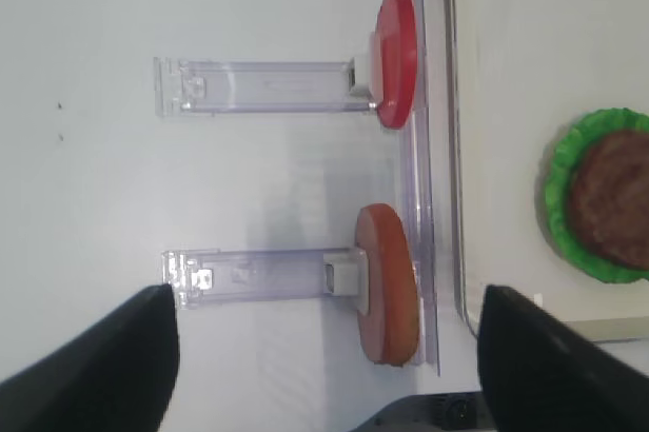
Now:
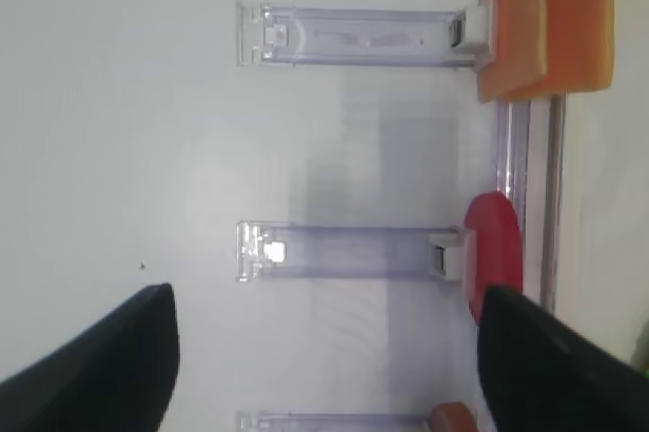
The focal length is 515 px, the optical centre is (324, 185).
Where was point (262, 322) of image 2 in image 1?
[185, 162]
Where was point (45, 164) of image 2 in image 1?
out of view
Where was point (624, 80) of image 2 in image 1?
out of view
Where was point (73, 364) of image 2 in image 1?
on the gripper
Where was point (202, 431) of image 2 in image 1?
[126, 275]
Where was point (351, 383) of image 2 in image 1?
[276, 218]
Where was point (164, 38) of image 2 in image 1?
out of view
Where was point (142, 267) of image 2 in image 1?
[57, 108]
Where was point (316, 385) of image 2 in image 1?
[242, 222]
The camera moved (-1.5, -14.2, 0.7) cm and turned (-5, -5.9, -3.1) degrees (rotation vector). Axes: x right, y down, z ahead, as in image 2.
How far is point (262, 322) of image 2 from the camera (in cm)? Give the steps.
In image 1: (185, 162)
Lens distortion: small
Corrected for the turn = (185, 162) rotated by (5, 5.9, 3.1) degrees = (242, 112)
Shift in y = 112 - 322 = -210 px
Pixels from centre = 112 - 185 = -73 px
Depth = (focal length × move down - pixels from centre × move ahead) / shift = (515 × (-14.2) - (-73) × 0.7) / (-210) = (-7313 - (-51.1)) / (-210) = -7261.9 / (-210) = 34.6 cm
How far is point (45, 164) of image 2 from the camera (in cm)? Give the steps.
In image 1: out of view, so can't triangulate
Estimated depth ≈ 33.5 cm
